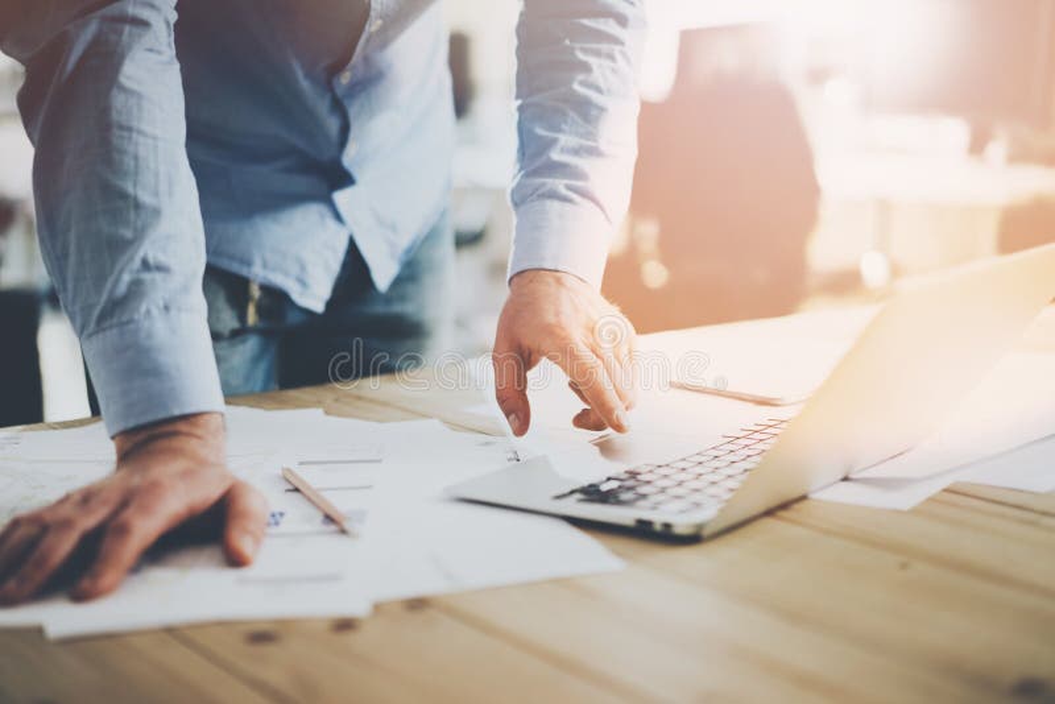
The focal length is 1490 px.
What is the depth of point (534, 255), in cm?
146.3
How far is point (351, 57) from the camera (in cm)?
158.5
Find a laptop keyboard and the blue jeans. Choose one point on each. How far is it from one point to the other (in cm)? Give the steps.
Laptop keyboard: pixel (686, 476), depth ≈ 115.0 cm
Blue jeans: pixel (338, 330), depth ≈ 177.0 cm
Offset across the image ≈ 36.8 cm
Depth offset = 177.0 − 115.0 = 62.0 cm
Straight-line distance = √(offset across the image² + depth offset²) = √(36.8² + 62.0²) = 72.1 cm
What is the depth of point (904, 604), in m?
0.97
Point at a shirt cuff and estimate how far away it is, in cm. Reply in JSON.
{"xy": [153, 369], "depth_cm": 115.7}
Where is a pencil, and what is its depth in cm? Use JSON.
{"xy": [319, 501], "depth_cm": 111.0}
